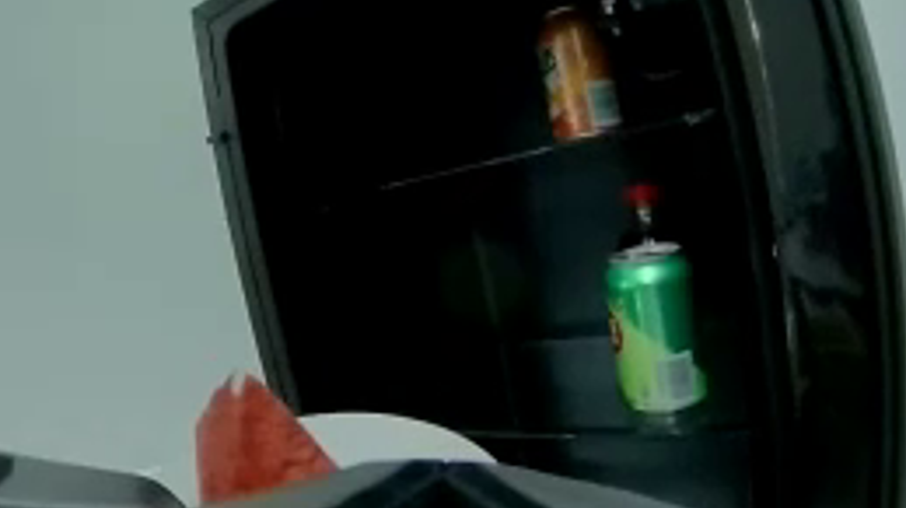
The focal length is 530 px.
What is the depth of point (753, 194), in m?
0.196
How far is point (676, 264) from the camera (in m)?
0.336
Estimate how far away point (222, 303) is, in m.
0.860
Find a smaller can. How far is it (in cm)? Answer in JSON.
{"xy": [575, 71], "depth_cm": 40.8}
